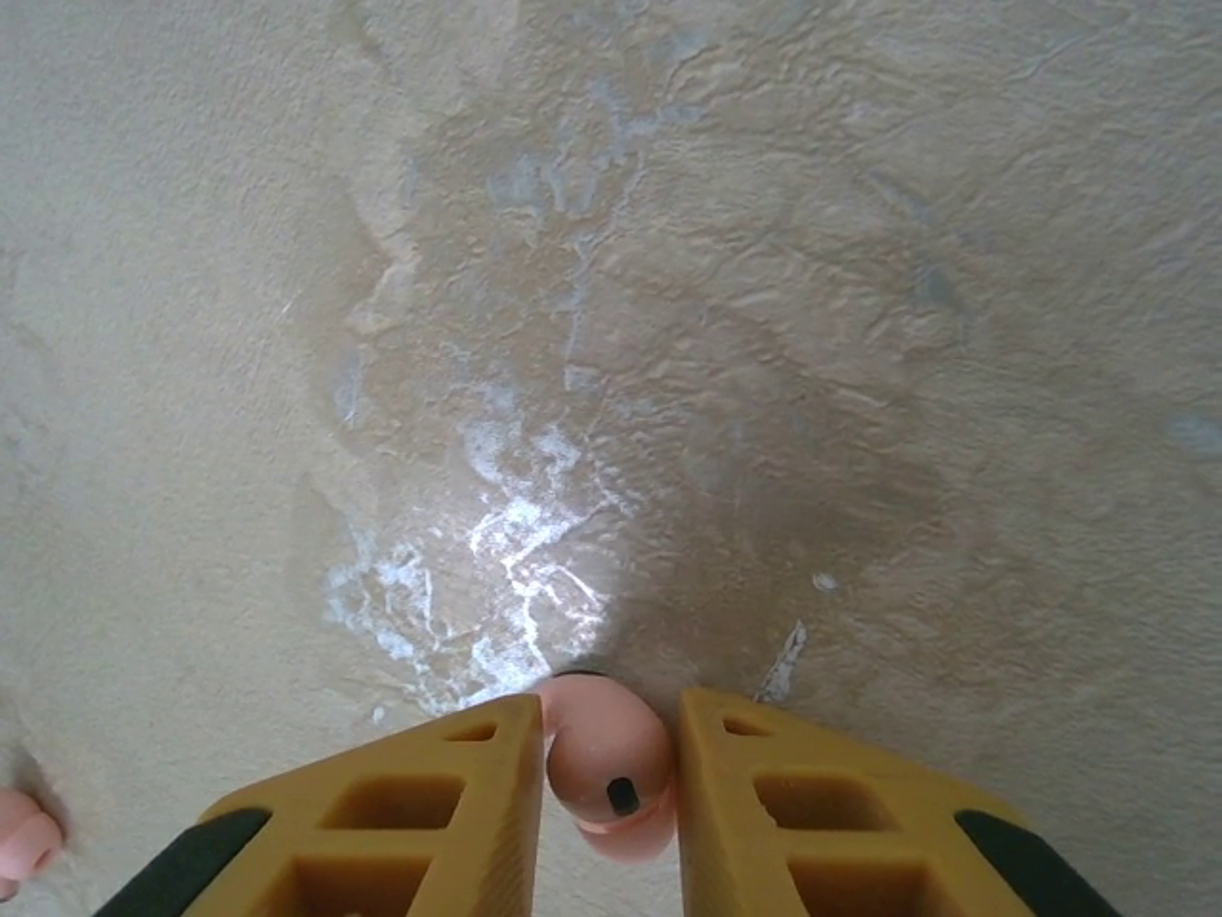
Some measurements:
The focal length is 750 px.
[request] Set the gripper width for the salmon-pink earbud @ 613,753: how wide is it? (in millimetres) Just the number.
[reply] 15
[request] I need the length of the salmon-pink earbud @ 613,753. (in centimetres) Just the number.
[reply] 2.3
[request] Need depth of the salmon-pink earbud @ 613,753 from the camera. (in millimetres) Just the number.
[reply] 85
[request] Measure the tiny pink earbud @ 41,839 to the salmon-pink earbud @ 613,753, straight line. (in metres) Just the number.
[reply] 0.155
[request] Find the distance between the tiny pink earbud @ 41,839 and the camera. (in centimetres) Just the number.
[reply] 16.4
